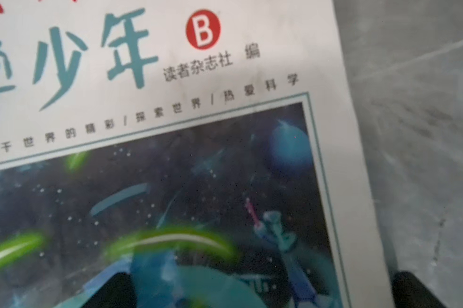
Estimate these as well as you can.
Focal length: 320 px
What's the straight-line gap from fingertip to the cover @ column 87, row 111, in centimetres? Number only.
7.3

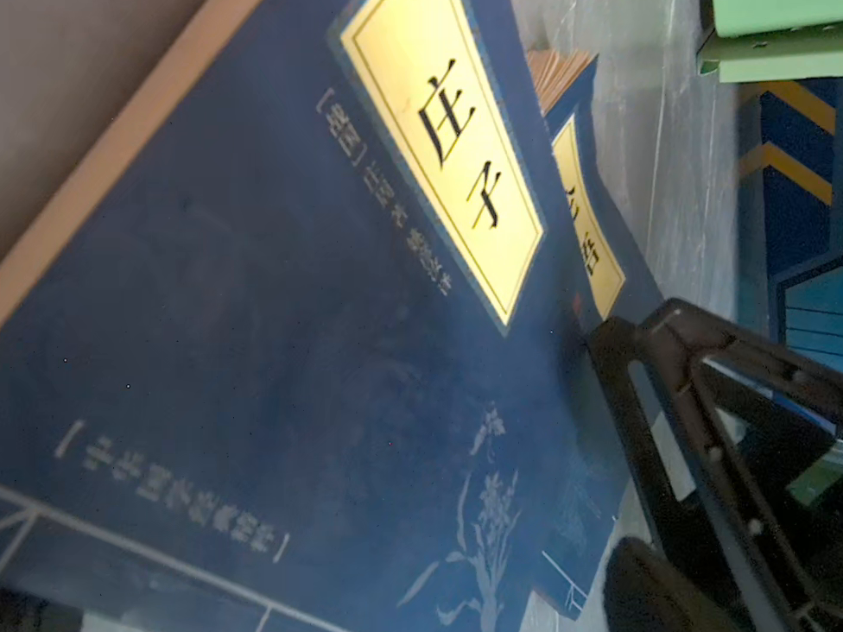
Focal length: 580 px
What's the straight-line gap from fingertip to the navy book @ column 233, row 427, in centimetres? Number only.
2.9

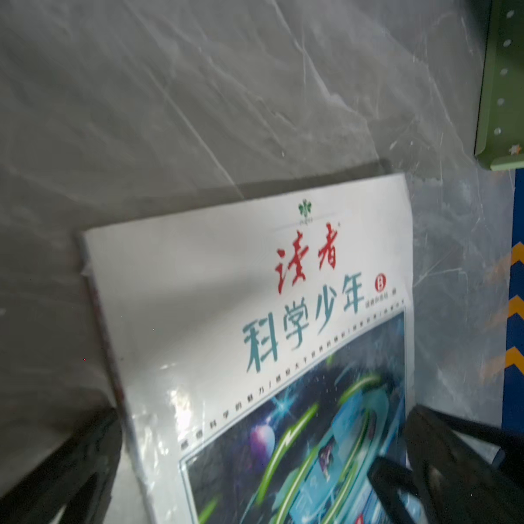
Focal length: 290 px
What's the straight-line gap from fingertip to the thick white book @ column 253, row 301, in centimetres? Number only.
4.8

